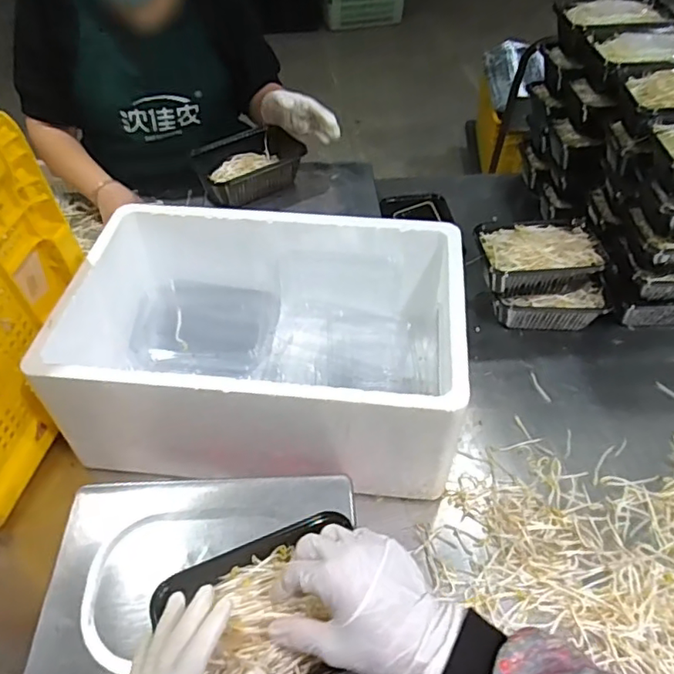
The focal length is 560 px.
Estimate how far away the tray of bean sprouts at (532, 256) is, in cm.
86.9
